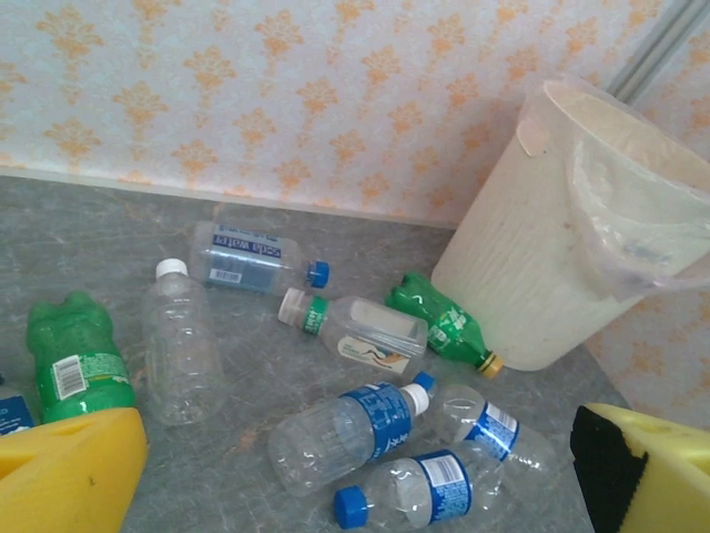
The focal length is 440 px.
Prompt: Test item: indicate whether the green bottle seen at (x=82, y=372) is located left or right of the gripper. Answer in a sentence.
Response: Relative to the gripper, the green bottle seen at (x=82, y=372) is on the left.

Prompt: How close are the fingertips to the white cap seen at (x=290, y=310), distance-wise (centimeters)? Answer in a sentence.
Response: The gap from the gripper tips to the white cap seen at (x=290, y=310) is around 38.8 centimeters.

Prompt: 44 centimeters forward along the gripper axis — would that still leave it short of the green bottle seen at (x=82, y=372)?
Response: No

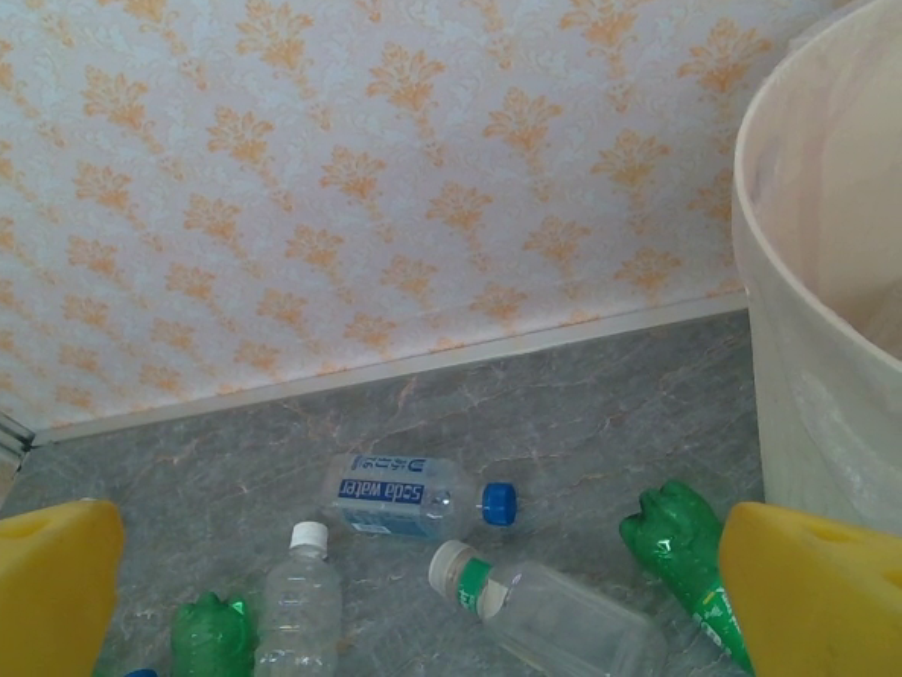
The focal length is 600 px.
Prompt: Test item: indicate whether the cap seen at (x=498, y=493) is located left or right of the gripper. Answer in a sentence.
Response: Relative to the gripper, the cap seen at (x=498, y=493) is on the right.

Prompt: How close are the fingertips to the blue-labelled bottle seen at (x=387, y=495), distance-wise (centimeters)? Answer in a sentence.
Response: The gap from the gripper tips to the blue-labelled bottle seen at (x=387, y=495) is around 40.2 centimeters.

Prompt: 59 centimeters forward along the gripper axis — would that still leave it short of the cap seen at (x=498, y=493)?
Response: No

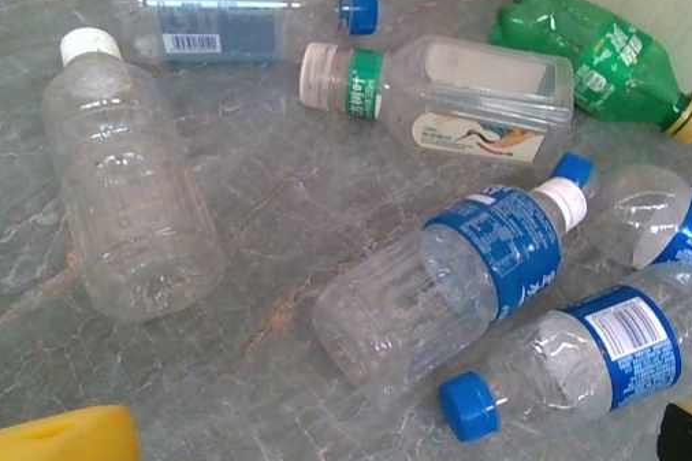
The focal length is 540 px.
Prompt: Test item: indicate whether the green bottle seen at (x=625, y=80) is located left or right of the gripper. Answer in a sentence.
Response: Relative to the gripper, the green bottle seen at (x=625, y=80) is on the right.

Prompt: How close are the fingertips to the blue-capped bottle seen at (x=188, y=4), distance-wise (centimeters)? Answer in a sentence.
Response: The gap from the gripper tips to the blue-capped bottle seen at (x=188, y=4) is around 29.4 centimeters.

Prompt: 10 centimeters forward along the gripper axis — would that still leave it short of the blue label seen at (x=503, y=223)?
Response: Yes

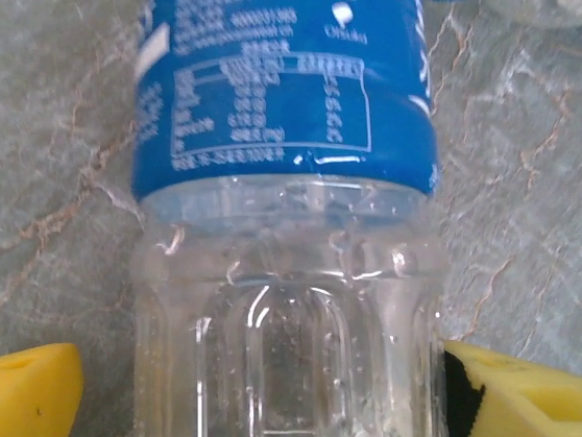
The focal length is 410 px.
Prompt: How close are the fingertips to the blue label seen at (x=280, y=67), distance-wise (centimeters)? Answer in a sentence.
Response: The gap from the gripper tips to the blue label seen at (x=280, y=67) is around 6.4 centimeters.

